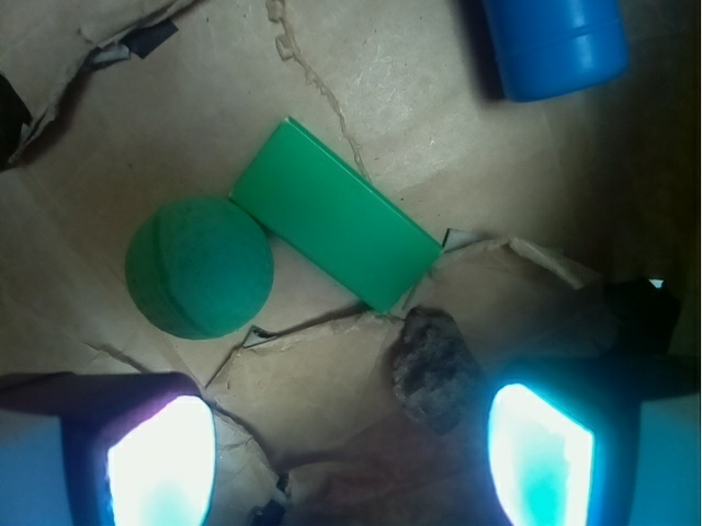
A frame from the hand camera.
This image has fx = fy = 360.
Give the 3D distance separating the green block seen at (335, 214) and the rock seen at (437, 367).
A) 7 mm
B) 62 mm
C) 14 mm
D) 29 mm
B
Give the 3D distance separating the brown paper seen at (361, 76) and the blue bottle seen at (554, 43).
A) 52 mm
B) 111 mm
A
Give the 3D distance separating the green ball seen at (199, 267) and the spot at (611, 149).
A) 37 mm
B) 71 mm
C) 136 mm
C
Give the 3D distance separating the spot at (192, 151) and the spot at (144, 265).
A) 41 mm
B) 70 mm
A
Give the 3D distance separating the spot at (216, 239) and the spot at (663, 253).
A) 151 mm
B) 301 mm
A
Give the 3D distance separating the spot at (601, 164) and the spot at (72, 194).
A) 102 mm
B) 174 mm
B
